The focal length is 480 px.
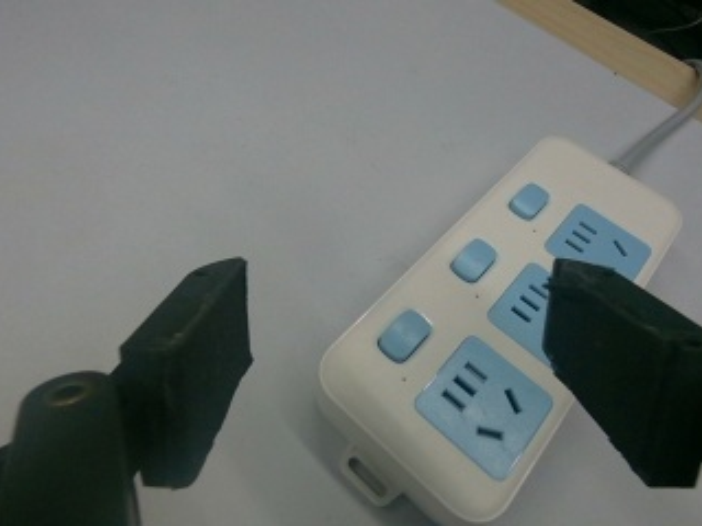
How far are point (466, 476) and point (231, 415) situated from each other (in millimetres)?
82

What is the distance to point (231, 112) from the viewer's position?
248 millimetres

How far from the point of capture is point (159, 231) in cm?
20.5

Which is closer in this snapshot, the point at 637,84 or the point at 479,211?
the point at 479,211

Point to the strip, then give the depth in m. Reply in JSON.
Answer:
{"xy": [505, 329], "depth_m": 0.162}

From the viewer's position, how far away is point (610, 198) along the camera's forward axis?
0.200m

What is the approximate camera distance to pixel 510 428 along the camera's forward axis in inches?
5.70

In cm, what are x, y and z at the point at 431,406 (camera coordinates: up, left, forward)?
(-4.4, -2.5, 14.6)

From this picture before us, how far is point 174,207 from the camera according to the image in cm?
21.3

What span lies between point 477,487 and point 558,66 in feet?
0.869

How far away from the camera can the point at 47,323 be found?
0.179m

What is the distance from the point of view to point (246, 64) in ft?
0.886

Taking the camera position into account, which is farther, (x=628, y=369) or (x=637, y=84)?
(x=637, y=84)

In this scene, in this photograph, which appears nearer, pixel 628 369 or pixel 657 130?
pixel 628 369

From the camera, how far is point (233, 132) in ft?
0.789

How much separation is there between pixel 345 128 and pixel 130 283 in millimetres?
130

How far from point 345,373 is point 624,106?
0.247 meters

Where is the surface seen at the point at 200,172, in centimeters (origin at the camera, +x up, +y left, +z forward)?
(4.3, 7.1, 22.5)
